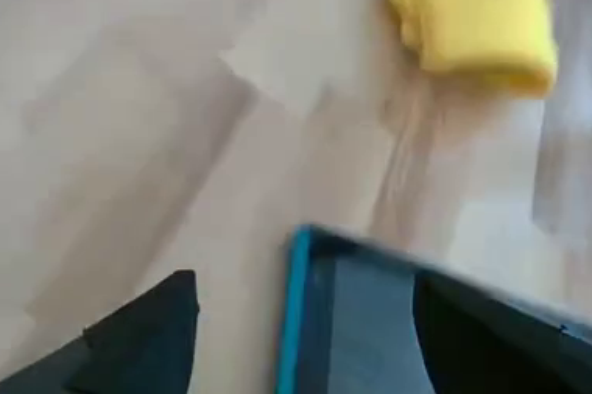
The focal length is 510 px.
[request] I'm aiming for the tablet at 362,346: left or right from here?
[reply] right
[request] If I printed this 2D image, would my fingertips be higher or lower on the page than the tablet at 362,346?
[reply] higher
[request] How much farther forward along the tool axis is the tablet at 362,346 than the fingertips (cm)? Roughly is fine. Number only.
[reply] 7
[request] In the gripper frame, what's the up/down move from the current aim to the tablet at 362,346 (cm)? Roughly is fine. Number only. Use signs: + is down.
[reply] +6
